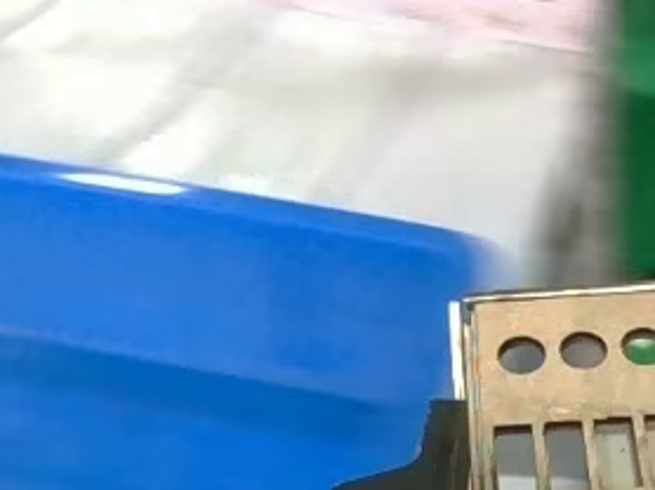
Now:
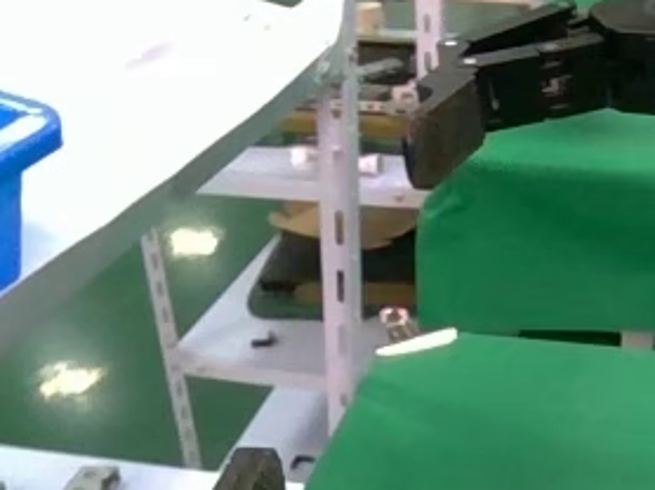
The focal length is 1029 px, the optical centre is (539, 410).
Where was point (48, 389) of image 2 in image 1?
hidden
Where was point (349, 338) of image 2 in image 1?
hidden
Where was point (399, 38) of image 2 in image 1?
out of view
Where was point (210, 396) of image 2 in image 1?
hidden
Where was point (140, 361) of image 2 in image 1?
hidden
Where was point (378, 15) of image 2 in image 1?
out of view
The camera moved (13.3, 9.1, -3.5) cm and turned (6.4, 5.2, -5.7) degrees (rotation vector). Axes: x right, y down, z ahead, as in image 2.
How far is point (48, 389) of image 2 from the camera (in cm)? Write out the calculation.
In image 1: hidden, so can't triangulate
Depth by eye ~ 227.0 cm
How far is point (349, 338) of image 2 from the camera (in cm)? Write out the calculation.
In image 1: hidden, so can't triangulate
Depth by eye ~ 84.4 cm
